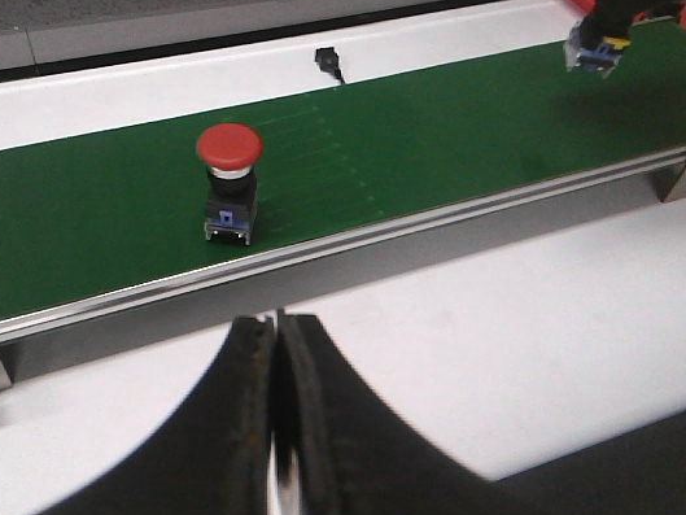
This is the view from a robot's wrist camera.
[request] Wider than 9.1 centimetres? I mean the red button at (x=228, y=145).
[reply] no
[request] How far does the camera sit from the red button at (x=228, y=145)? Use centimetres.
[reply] 35.9
